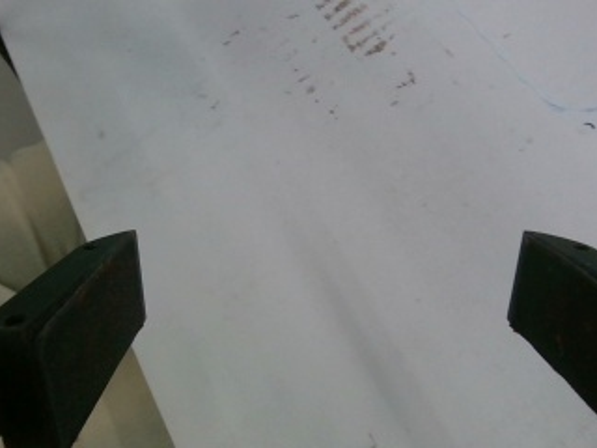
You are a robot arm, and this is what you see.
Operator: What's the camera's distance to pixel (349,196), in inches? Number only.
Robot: 9.8
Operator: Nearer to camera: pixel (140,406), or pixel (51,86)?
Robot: pixel (51,86)
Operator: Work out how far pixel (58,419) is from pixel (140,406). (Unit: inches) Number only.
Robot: 13.0
